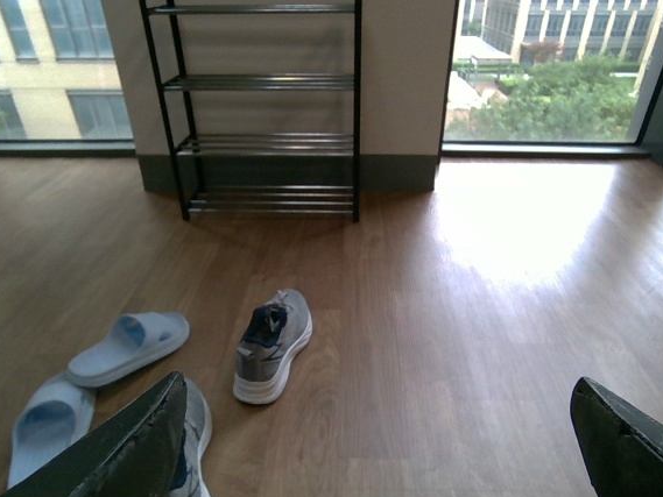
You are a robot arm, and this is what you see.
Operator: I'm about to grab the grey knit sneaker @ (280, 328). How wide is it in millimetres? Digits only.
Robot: 88
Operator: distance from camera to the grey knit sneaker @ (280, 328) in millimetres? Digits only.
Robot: 726
